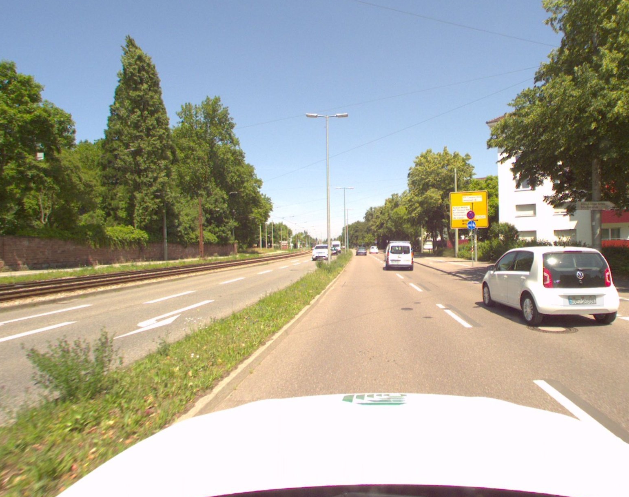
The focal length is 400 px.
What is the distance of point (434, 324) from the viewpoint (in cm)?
712

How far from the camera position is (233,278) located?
2054cm

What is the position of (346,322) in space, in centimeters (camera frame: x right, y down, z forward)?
(65, 142, 766)

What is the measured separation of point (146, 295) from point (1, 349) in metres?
7.63

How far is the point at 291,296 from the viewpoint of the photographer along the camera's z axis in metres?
10.0

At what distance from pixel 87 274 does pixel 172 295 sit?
52.5 ft

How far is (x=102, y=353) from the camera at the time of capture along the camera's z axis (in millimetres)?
4092

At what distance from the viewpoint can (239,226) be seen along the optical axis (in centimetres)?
8273

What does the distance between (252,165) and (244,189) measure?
5415mm

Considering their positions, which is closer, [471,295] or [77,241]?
[471,295]

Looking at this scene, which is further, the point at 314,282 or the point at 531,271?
the point at 314,282

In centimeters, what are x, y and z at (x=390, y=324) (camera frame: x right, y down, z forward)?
(148, 142, 737)

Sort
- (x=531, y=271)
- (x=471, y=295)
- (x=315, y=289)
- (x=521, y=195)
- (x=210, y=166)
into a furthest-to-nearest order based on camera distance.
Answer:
(x=210, y=166) → (x=521, y=195) → (x=315, y=289) → (x=471, y=295) → (x=531, y=271)

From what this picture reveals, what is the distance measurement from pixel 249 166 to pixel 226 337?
242 ft

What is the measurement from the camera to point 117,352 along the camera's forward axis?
153 inches

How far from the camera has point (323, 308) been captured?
31.3 ft

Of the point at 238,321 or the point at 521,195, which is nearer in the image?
the point at 238,321

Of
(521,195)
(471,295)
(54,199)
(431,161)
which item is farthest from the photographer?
(431,161)

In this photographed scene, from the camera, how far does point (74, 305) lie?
40.2ft

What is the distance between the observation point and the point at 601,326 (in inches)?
250

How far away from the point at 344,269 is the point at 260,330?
18134 millimetres

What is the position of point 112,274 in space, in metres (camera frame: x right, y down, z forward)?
(-12.21, 1.55, 26.54)

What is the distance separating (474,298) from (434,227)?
5031 centimetres
